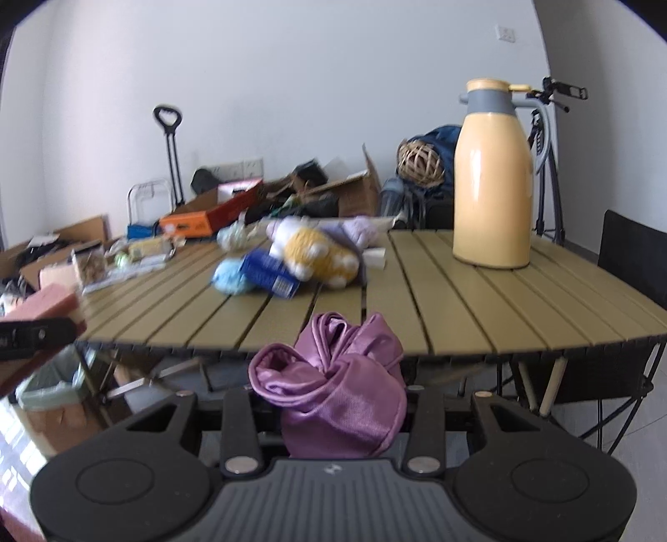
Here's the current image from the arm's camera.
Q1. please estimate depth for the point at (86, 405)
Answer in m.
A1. 0.475 m

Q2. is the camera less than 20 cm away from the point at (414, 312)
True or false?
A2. false

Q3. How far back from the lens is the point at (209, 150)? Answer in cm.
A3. 121.2 cm

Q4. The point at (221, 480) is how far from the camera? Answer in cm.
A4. 5.3 cm

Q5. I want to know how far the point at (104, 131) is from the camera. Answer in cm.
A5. 114.9 cm

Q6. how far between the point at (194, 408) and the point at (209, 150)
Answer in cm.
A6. 143.9 cm

